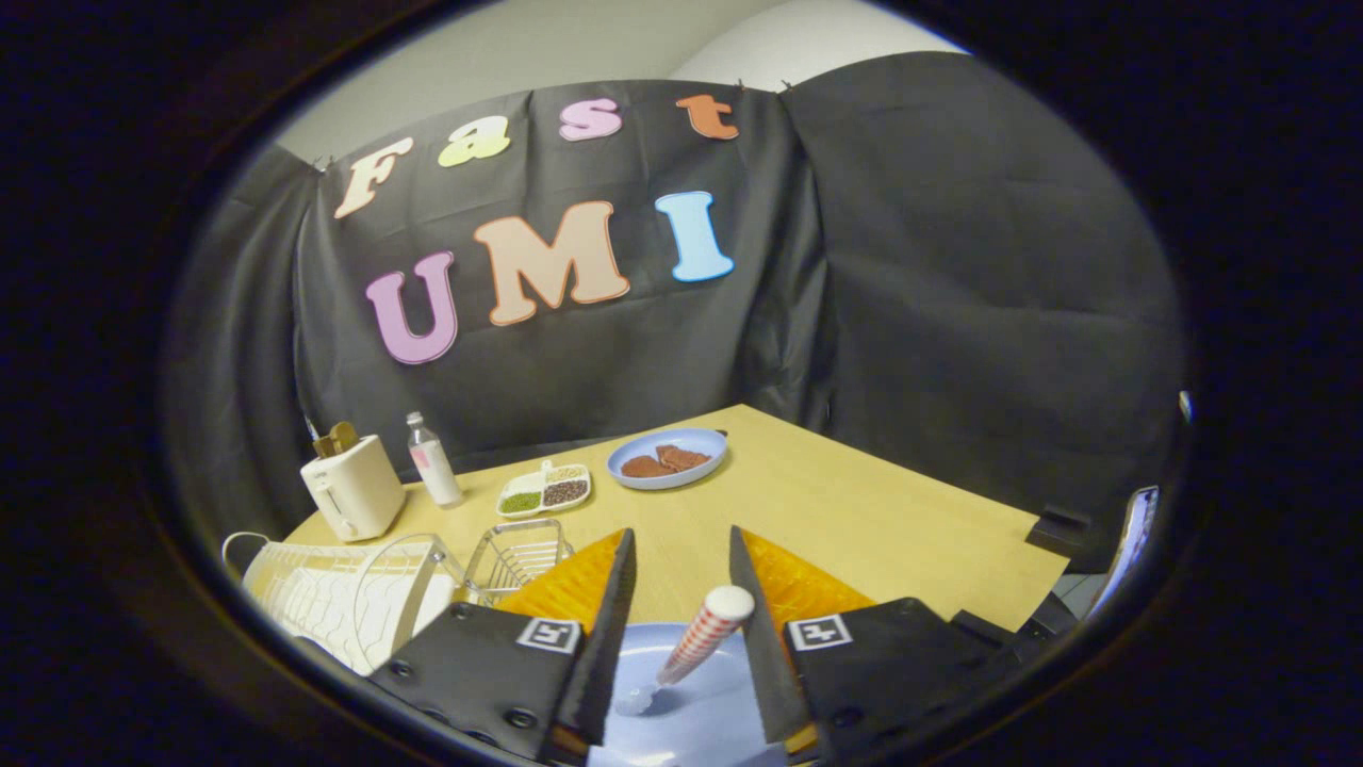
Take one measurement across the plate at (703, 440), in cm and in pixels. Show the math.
Actual size ~ 21.1 cm
Opposite edges: (609, 471), (727, 447)
Size in the image = sqrt((727 - 609)**2 + (471 - 447)**2) = 120 px
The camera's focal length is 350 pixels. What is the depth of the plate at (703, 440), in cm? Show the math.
Distance from the camera = focal length * actual size / size in the image = 350 * 21.1 / 120 = 61.5 cm
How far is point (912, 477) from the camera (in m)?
0.393
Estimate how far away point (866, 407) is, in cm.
98.8
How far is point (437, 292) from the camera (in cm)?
72.7
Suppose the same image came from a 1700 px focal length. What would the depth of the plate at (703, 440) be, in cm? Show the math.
Distance from the camera = focal length * actual size / size in the image = 1700 * 21.1 / 120 = 298.9 cm
